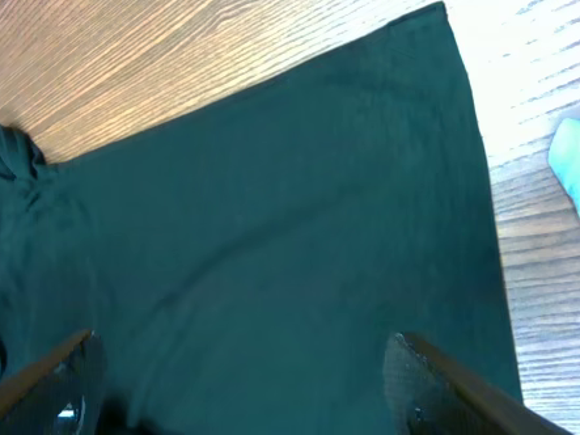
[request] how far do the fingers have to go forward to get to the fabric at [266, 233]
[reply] Around 0.227 m.
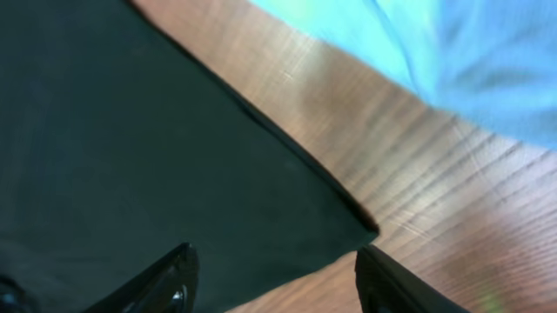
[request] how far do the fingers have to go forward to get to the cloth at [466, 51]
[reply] Around 0.046 m.
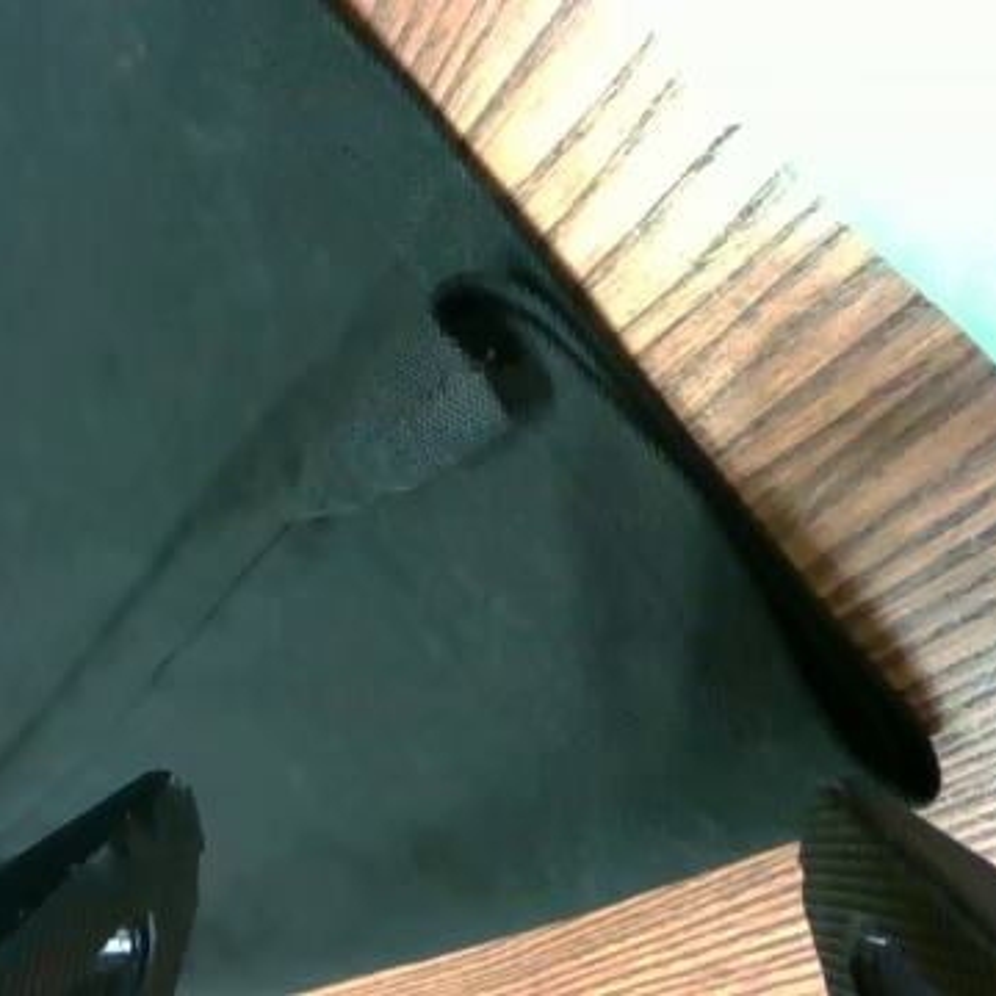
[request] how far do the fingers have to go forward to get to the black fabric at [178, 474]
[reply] Around 0.118 m.
